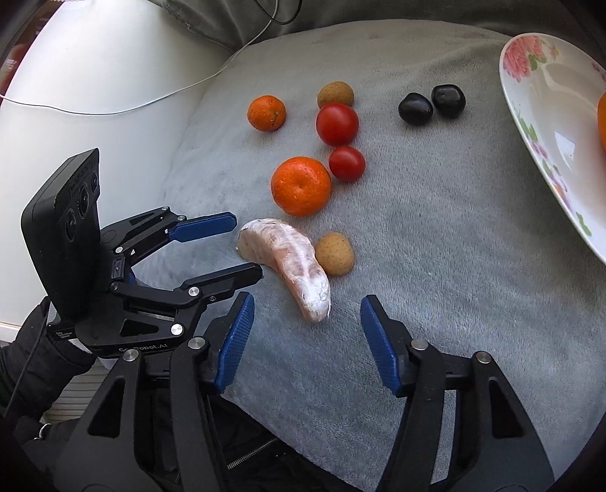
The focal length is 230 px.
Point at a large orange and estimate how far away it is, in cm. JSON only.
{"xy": [302, 185], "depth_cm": 14.5}
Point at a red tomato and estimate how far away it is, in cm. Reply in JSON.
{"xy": [337, 123], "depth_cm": 14.6}
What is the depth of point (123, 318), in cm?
10.2
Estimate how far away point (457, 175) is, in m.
0.117
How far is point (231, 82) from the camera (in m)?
0.282
